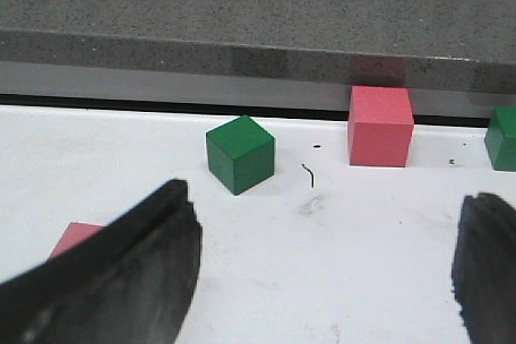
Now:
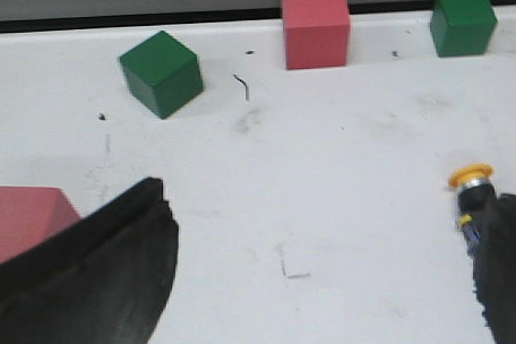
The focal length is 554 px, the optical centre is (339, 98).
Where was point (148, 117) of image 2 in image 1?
[222, 191]
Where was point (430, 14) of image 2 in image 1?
[485, 130]
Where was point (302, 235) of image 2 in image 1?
[358, 318]
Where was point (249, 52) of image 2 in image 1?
[317, 146]
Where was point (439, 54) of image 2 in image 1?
[494, 167]
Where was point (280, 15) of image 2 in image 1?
[347, 117]
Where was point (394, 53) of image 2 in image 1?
[451, 161]
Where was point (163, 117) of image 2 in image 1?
[235, 193]
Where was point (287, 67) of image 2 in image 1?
[351, 162]
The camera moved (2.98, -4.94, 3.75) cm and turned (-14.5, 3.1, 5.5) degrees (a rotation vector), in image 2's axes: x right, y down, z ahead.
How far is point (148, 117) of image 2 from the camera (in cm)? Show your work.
Match in image 1: (222, 191)
Lens distortion: small
Corrected for the turn = (222, 191) rotated by (14.5, -3.1, -5.5) degrees = (195, 63)
Parallax in y = 63 - 117 = -54 px
Pixels from centre = 63 - 98 = -35 px
Depth = (focal length * move down - pixels from centre * move ahead) / parallax = (554 * (-4.94) - (-35) * 3.75) / (-54) = (-2736.76 - (-131.25)) / (-54) = -2605.51 / (-54) = 48.3 cm
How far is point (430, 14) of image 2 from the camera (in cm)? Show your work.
Match in image 1: (485, 130)
Lens distortion: small
Corrected for the turn = (485, 130) rotated by (14.5, -3.1, -5.5) degrees = (452, -24)
Parallax in y = -24 - 14 = -38 px
Pixels from centre = -24 - 98 = -122 px
Depth = (focal length * move down - pixels from centre * move ahead) / parallax = (554 * (-4.94) - (-122) * 3.75) / (-38) = (-2736.76 - (-457.5)) / (-38) = -2279.26 / (-38) = 60.0 cm
